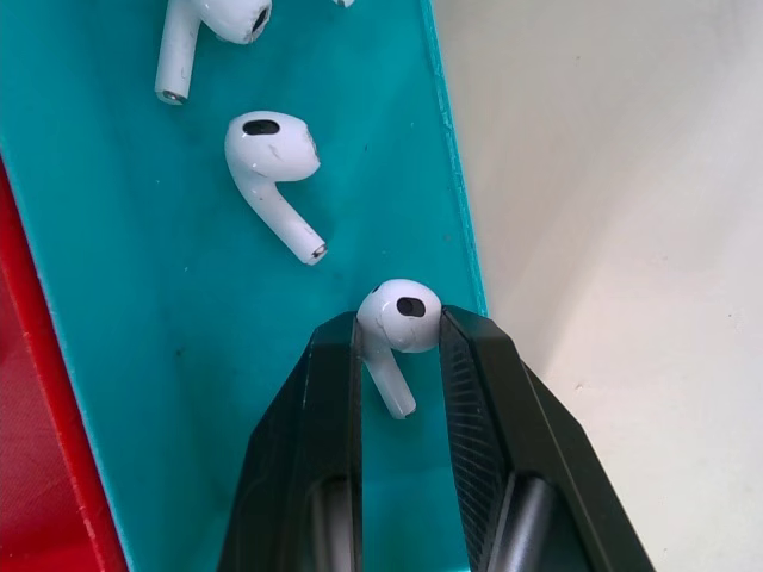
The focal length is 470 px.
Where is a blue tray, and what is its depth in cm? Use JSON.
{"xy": [186, 312], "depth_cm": 10.7}
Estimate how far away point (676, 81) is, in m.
0.116
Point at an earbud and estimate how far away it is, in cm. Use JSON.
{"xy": [398, 316], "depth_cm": 9.5}
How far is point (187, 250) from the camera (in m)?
0.109
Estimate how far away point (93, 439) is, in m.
0.074
